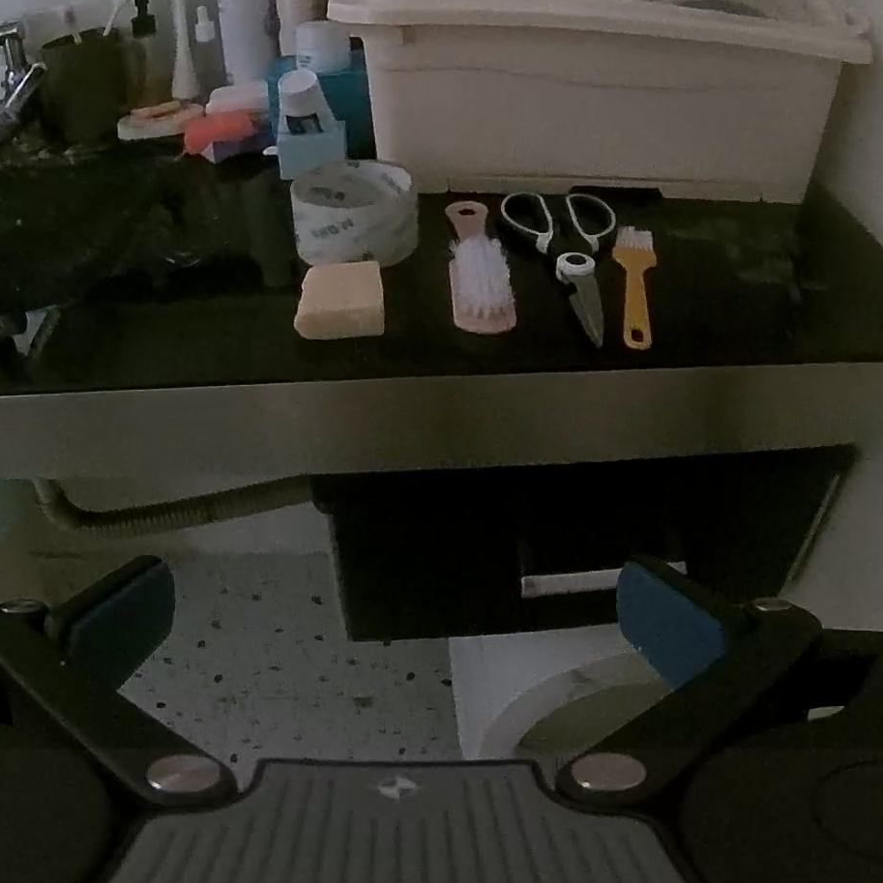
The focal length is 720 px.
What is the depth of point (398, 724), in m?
0.99
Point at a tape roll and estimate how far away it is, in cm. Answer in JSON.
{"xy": [352, 210], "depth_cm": 42.9}
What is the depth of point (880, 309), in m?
0.42
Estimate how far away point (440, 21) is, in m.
0.43
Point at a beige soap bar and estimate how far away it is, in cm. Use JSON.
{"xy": [338, 297], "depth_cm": 39.8}
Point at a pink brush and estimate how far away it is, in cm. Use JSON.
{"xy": [480, 280], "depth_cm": 40.8}
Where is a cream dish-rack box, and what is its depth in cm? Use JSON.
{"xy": [593, 76], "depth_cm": 47.4}
